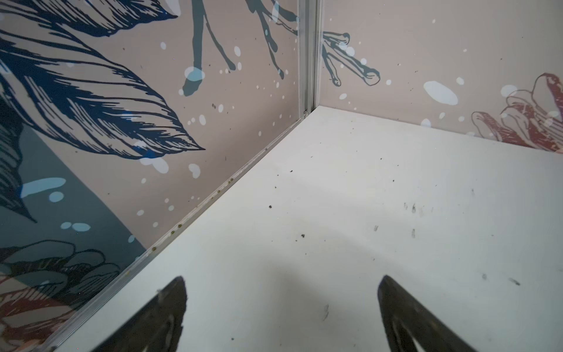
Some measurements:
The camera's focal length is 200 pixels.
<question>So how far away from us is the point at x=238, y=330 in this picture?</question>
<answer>It's about 6.8 inches away.</answer>
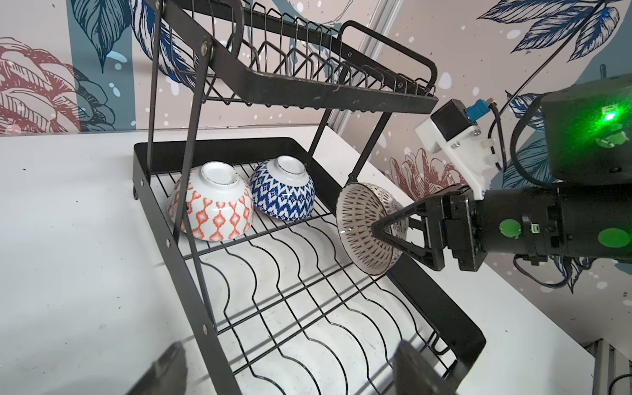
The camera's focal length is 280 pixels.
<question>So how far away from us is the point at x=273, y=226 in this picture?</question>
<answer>It's about 16.2 inches away.</answer>
